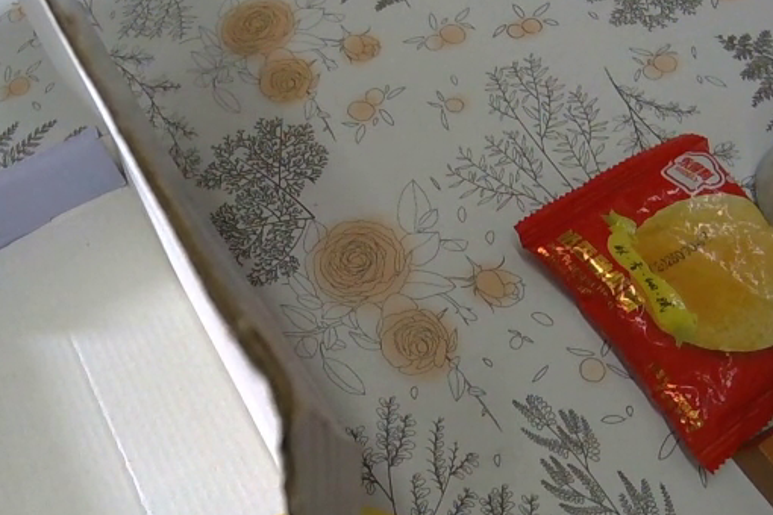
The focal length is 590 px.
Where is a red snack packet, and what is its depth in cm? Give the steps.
Pixel: (670, 259)
Opposite edges: (614, 348), (766, 224)
Apparent span = sqrt((766 - 614)^2 + (348 - 224)^2) = 196 px
Physical span: about 6.7 cm
Depth = focal length * physical span / apparent span = 590 * 6.7 / 196 = 20.2 cm
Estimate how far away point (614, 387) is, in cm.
21.3
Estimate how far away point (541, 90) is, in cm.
26.5
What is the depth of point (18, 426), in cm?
23.0
